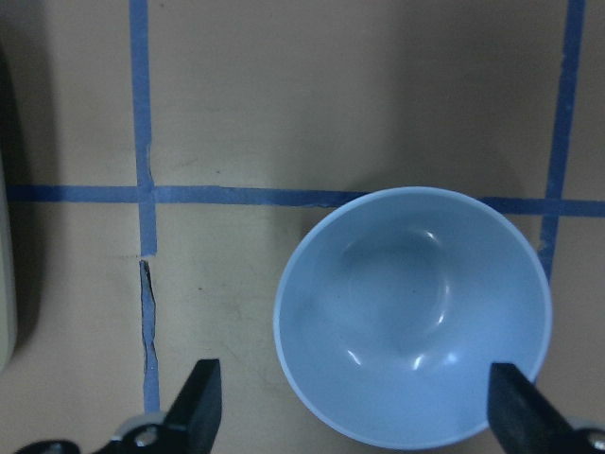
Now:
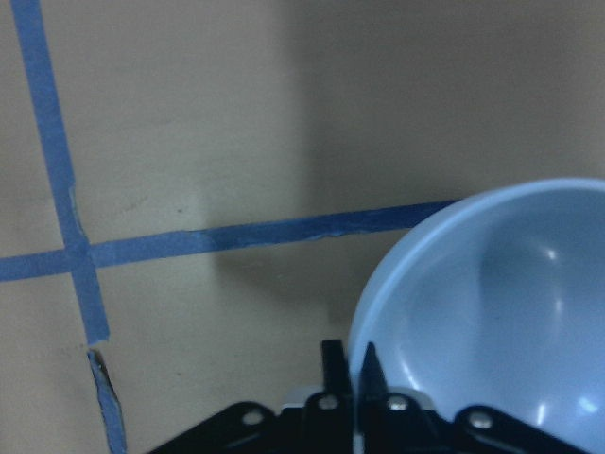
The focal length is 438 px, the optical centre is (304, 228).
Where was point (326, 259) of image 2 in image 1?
[314, 222]
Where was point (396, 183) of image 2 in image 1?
[371, 174]
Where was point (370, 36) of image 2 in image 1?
[365, 69]
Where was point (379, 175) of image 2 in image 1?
[360, 167]
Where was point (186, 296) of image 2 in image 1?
[213, 233]
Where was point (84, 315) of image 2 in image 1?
[142, 235]
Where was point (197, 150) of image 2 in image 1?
[235, 132]
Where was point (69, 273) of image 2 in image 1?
[137, 204]
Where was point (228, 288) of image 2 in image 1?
[242, 232]
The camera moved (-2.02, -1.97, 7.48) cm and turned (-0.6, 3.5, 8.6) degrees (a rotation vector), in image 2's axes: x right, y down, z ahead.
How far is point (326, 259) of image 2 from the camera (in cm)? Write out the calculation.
In image 1: (314, 222)
Lens distortion: small
Corrected for the turn = (314, 222) rotated by (0.6, -3.5, -8.6) degrees = (286, 218)
Parallax in y = 218 − 259 = -41 px
Pixels from centre = 218 − 228 = -10 px
Depth = (focal length × move down − pixels from centre × move ahead) ÷ parallax = (438 × (-1.97) − (-10) × 7.48) ÷ (-41) = (-862.86 − (-74.8)) ÷ (-41) = -788.06 ÷ (-41) = 19.2 cm
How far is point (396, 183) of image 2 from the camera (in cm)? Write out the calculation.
In image 1: (371, 174)
Lens distortion: small
Corrected for the turn = (371, 174) rotated by (0.6, -3.5, -8.6) degrees = (335, 162)
Parallax in x = 335 − 396 = -61 px
Pixels from centre = 335 − 304 = 31 px
Depth = (focal length × move right − pixels from centre × move ahead) ÷ parallax = (438 × (-2.02) − 31 × 7.48) ÷ (-61) = (-884.76 − 231.88) ÷ (-61) = -1116.64 ÷ (-61) = 18.3 cm
